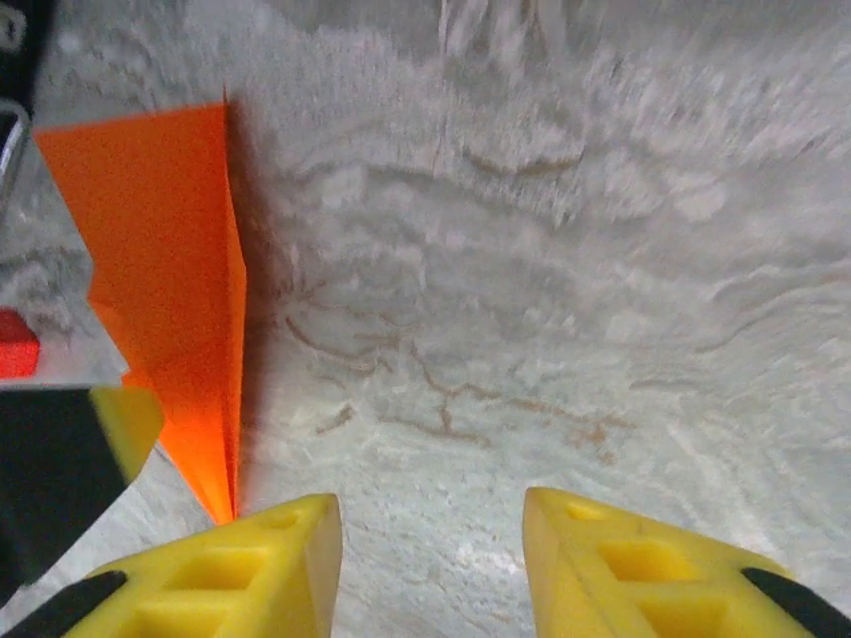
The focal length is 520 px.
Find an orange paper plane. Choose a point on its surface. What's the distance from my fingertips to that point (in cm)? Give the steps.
Where the fingertips would meet: at (433, 516), depth ≈ 9.3 cm
Orange paper plane: at (142, 185), depth ≈ 22.2 cm
Ahead = object depth − fingertip depth = 22.2 − 9.3 = 12.9 cm
Right of the fingertips ≈ -12.4 cm
Down from the fingertips ≈ -9.3 cm
Total distance = √(ahead² + right² + down²) = √(12.9² + (-12.4)² + (-9.3)²) = 20.2 cm
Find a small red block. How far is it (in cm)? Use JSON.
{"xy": [19, 342], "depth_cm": 36.9}
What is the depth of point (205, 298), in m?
0.241
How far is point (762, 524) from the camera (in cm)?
12.7
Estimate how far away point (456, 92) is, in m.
0.172
